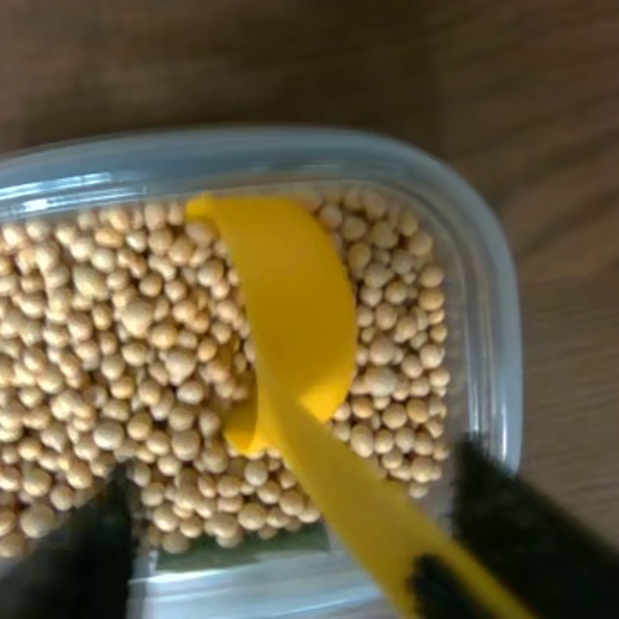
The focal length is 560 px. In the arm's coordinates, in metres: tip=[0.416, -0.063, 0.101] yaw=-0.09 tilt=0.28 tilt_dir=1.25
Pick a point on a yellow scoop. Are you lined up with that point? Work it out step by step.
Yellow scoop: pixel (296, 289)
Spot straight below the gripper: (272, 434)
Error right in the image ≈ 0.005 m
Error up in the image ≈ 0.034 m
Image right, in the arm's axes = (cos(yaw), sin(yaw)) = (cos(-0.09), sin(-0.09)) = (0.996, -0.090)
Image up, in the arm's axes = (-sin(yaw), cos(yaw)) = (0.090, 0.996)
Move = error right * image right + error up * image up = 0.005 * (0.996, -0.090) + 0.034 * (0.090, 0.996) = (0.008, 0.033) m
Target = tip + move = (0.416, -0.063) + (0.008, 0.033) = (0.424, -0.030) m
Distance to move = sqrt(0.008^2 + 0.033^2) = 0.034 m
Lined up (within 0.02 m)? 0.034 >= 0.02, so no
